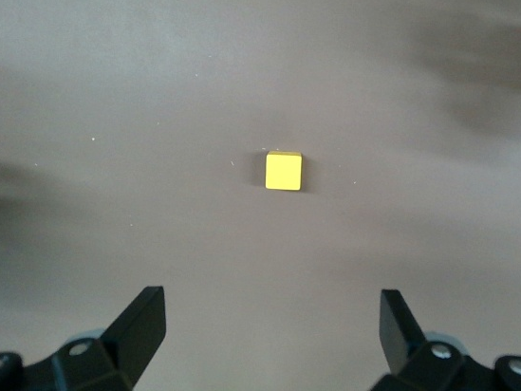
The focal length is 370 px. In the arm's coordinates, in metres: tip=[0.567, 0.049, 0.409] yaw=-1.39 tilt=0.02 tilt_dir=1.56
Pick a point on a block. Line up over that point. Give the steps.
Block: at (285, 172)
Where the gripper would land: (294, 177)
Offset right in the picture ≈ -0.014 m
Offset up in the picture ≈ 0.009 m
Picture right, in the arm's axes = (cos(yaw), sin(yaw)) = (cos(-1.39), sin(-1.39)) = (0.180, -0.984)
Picture up, in the arm's axes = (-sin(yaw), cos(yaw)) = (0.984, 0.180)
Move = offset right * picture right + offset up * picture up = -0.014 * (0.180, -0.984) + 0.009 * (0.984, 0.180) = (0.006, 0.015) m
New position = tip + move = (0.567, 0.049) + (0.006, 0.015) = (0.573, 0.064) m
Length of the move = sqrt(0.006^2 + 0.015^2) = 0.016 m
Lined up before moving (within 0.02 m)? 0.016 < 0.02, so yes
